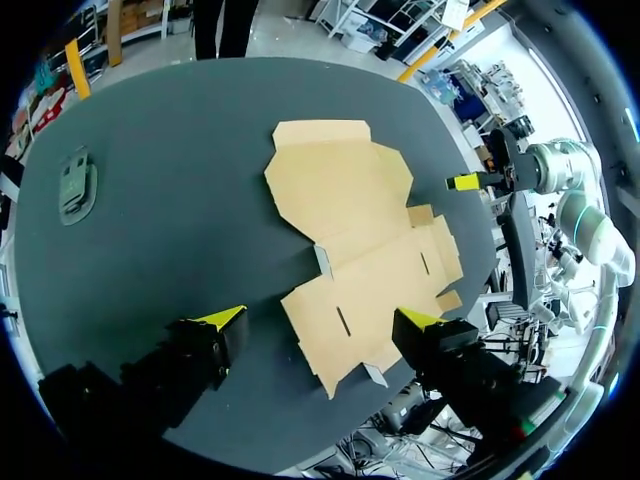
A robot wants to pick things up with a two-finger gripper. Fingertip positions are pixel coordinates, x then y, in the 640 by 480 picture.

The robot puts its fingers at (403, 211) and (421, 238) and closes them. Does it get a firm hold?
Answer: No

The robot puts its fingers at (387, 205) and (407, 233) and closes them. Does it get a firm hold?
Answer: No

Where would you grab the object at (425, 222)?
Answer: [[409, 204], [426, 230]]

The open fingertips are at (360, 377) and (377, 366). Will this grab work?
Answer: Yes

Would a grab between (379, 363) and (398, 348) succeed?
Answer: No

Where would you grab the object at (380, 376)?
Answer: [[356, 356], [379, 386]]

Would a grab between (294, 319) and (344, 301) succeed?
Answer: No

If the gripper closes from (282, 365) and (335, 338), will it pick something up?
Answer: Yes

